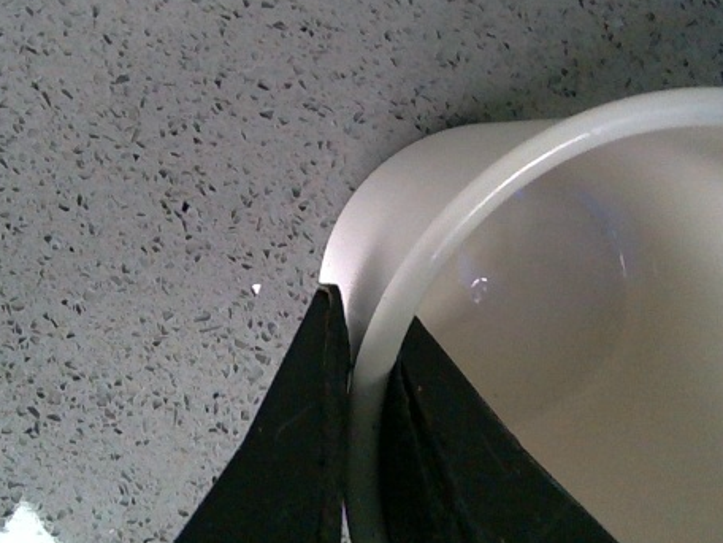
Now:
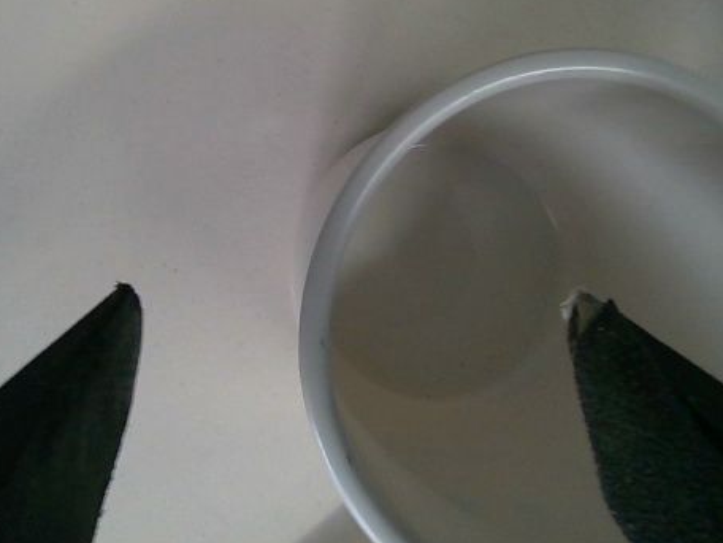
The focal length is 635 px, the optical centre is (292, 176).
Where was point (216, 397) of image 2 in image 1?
out of view
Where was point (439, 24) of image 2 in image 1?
out of view
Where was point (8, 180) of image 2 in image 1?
out of view
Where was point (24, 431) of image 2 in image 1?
on the gripper
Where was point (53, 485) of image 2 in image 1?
on the gripper
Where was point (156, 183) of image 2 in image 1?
out of view
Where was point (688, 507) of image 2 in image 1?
on the gripper
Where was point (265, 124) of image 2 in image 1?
out of view
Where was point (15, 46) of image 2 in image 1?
out of view
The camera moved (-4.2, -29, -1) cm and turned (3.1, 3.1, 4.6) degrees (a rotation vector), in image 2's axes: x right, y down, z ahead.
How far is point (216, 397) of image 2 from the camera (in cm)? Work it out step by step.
Same point in image 1: out of view, so can't triangulate
Estimated depth ≈ 17.8 cm
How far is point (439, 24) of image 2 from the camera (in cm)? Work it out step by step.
Same point in image 1: out of view, so can't triangulate
Estimated depth ≈ 18.8 cm
